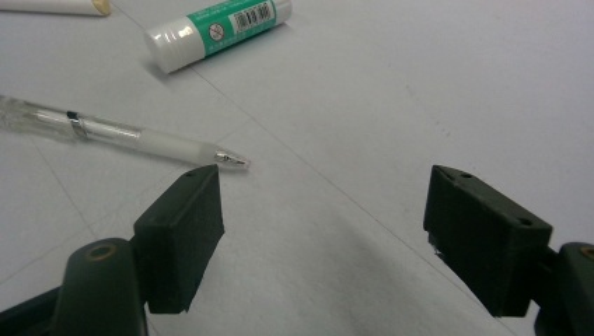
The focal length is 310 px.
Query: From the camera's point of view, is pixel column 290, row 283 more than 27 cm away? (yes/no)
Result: no
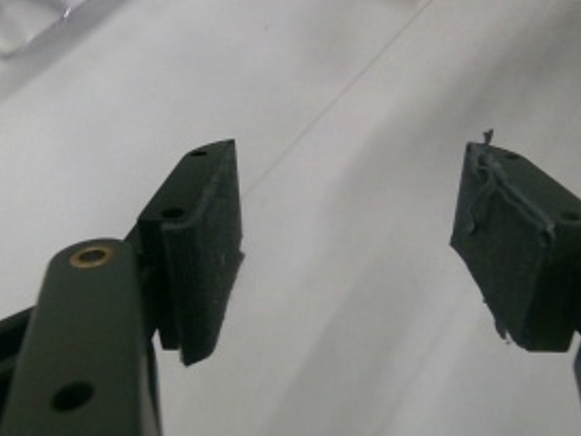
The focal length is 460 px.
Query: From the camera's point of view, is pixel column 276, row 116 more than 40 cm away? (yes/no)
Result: no
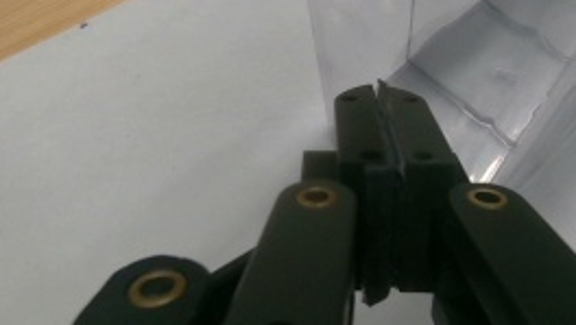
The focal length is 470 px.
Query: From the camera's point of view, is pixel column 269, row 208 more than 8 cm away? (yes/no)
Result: yes
